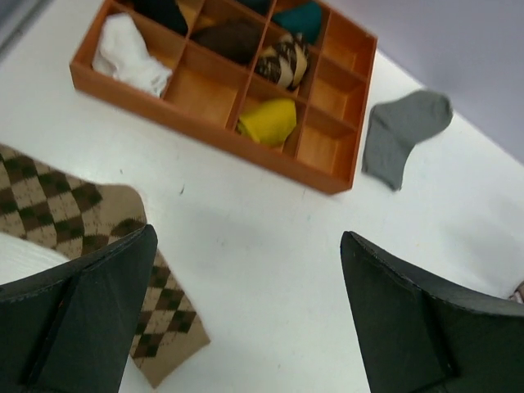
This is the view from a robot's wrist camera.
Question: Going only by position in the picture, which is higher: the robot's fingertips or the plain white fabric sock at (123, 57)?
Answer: the plain white fabric sock at (123, 57)

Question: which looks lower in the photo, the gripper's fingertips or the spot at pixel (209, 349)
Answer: the spot at pixel (209, 349)

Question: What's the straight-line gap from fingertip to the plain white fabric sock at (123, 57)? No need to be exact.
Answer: around 11 in

